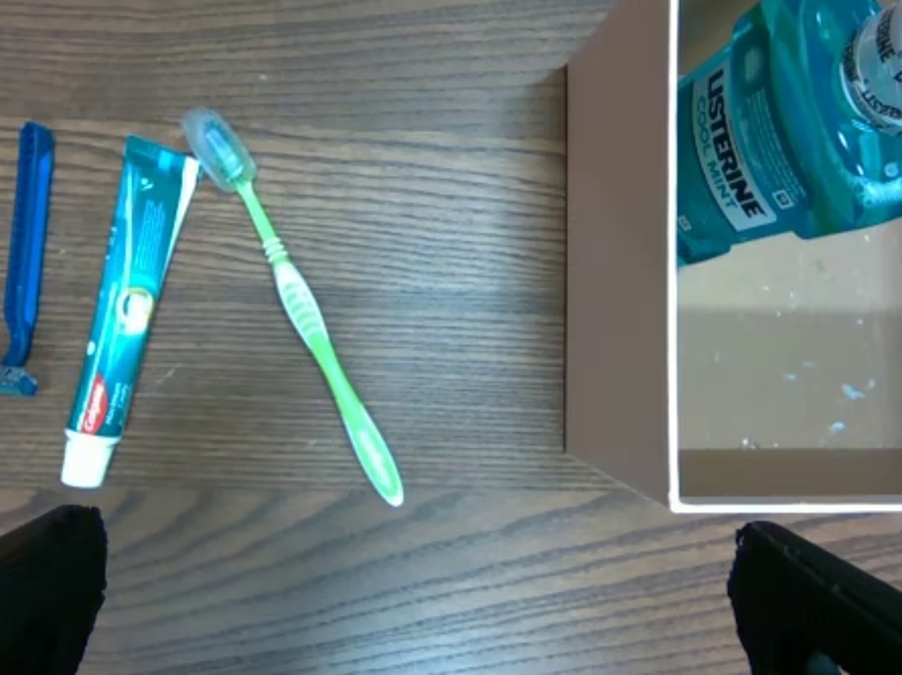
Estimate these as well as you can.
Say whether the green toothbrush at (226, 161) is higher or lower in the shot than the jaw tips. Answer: Higher.
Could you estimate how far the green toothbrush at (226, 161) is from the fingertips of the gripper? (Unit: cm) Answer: Roughly 21.6 cm.
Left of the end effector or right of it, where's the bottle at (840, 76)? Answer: Right.
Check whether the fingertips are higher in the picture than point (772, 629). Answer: Yes.
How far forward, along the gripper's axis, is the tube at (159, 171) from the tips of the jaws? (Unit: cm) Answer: Roughly 20.3 cm.
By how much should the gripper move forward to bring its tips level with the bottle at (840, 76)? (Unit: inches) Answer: Roughly 4.7 in.
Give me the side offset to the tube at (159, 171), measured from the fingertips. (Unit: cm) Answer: 10.7 cm left.
